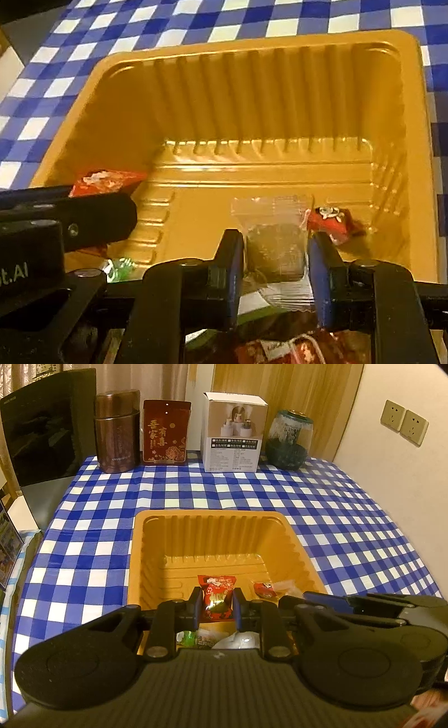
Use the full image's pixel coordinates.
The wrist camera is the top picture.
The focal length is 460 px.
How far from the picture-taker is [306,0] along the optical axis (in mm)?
403

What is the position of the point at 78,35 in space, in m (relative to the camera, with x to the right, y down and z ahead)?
(-0.169, -0.162, 0.494)

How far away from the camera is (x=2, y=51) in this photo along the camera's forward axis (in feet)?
4.55

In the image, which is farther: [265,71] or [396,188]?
[265,71]

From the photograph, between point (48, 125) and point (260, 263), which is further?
point (48, 125)

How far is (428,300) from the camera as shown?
8.3 cm

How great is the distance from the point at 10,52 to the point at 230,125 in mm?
1275

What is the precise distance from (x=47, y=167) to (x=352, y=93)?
0.19 m

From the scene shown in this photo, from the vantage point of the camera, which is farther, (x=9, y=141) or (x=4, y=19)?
(x=4, y=19)

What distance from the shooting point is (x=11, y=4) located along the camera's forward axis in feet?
2.71

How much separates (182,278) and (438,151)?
0.22 metres

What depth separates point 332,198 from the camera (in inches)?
10.56

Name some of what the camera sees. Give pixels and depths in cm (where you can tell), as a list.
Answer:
- clear-wrapped brown snack (274,237)
- orange plastic tray (277,85): 28.4 cm
- small red candy (332,218): 23.2 cm

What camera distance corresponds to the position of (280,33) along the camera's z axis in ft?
1.26

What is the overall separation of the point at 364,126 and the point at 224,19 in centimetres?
20.4

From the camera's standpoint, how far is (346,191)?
267 millimetres

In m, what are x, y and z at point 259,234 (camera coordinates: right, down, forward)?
(0.010, 0.016, 0.139)

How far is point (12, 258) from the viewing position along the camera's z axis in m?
0.10
